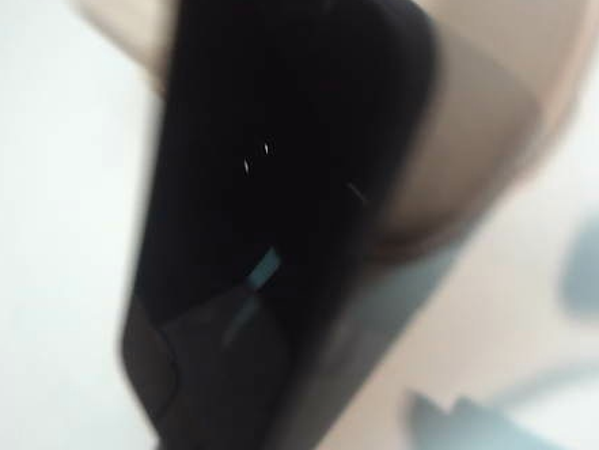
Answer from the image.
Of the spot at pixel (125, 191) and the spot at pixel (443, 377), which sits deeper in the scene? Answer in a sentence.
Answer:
In this photo, of the spot at pixel (125, 191) and the spot at pixel (443, 377), the more distant one is the spot at pixel (125, 191).
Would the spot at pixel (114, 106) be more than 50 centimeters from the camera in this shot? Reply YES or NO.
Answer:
NO
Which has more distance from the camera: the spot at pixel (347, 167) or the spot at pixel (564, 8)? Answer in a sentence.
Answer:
Of the two, the spot at pixel (564, 8) and the spot at pixel (347, 167), the farther is the spot at pixel (564, 8).
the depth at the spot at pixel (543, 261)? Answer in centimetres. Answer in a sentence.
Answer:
In camera coordinates, the spot at pixel (543, 261) has a depth of 16.6 centimeters.
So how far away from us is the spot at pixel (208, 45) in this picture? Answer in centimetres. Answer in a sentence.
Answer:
The spot at pixel (208, 45) is at a depth of 15.1 centimeters.
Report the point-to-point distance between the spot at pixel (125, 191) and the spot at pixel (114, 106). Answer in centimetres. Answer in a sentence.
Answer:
A straight line from the spot at pixel (125, 191) to the spot at pixel (114, 106) would be 4.4 centimeters long.
